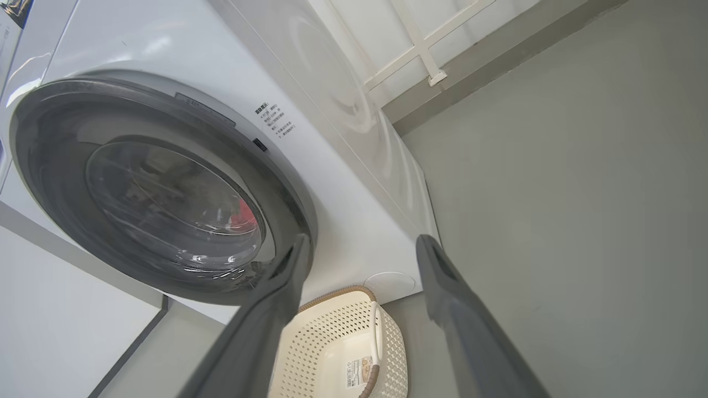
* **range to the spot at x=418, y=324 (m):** 0.55
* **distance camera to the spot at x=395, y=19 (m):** 0.99
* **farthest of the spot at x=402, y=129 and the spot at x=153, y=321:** spot at x=153, y=321
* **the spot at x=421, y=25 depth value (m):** 1.02
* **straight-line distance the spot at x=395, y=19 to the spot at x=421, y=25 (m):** 0.11
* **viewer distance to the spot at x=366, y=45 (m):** 1.06
